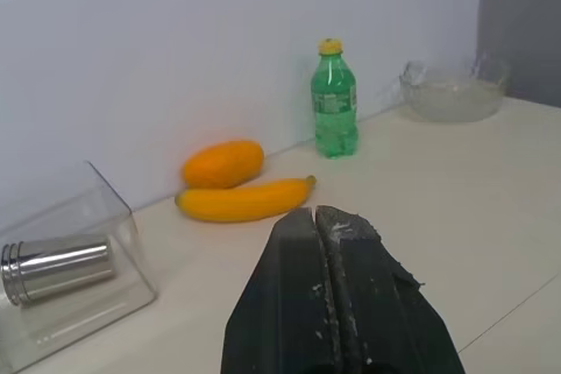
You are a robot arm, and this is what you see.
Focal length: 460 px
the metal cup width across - 2.1 inches
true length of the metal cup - 4.1 inches
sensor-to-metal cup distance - 17.7 inches
